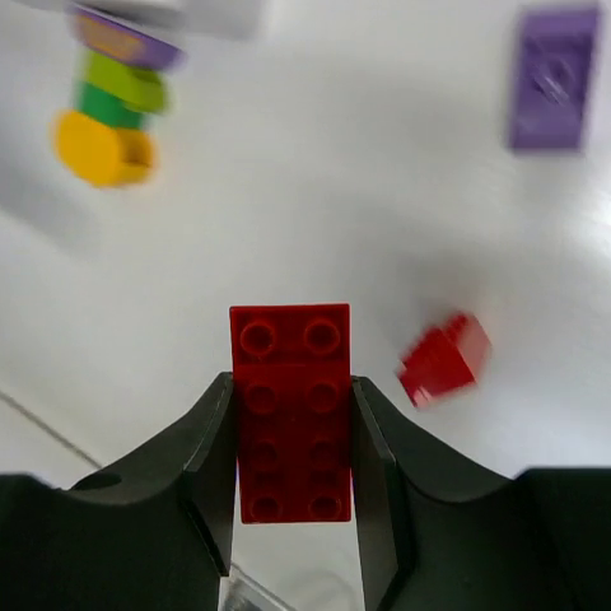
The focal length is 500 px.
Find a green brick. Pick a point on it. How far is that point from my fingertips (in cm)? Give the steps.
Where the fingertips would meet: at (295, 384), depth ≈ 14.9 cm
Green brick: at (138, 85), depth ≈ 30.0 cm
Ahead = object depth − fingertip depth = 30.0 − 14.9 = 15.1 cm
Right of the fingertips ≈ -9.8 cm
Down from the fingertips ≈ -15.8 cm
Distance = √(ahead² + right² + down²) = √(15.1² + (-9.8)² + (-15.8)²) = 24.0 cm
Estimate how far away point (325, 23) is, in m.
0.270
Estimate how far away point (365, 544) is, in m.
0.109
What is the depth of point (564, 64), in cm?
21.3
